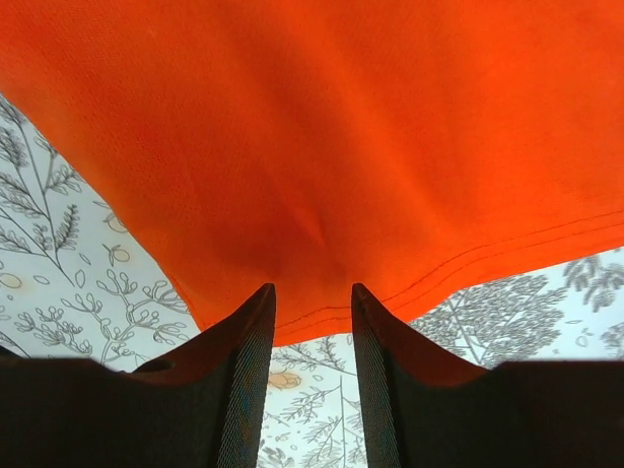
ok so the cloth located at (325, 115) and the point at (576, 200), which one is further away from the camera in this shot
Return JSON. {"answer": "point at (576, 200)"}
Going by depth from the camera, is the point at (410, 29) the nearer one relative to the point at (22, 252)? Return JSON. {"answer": true}
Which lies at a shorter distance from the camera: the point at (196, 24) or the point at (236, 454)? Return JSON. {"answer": "point at (236, 454)"}
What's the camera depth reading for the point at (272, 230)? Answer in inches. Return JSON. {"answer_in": 6.1}
